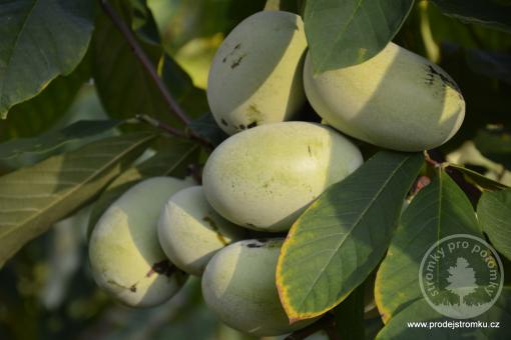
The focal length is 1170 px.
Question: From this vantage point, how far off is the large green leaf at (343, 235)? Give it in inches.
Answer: 28.1 inches

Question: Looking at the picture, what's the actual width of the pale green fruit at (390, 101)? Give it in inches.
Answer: 2.5 inches

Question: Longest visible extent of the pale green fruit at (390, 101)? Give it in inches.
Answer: 4.0 inches

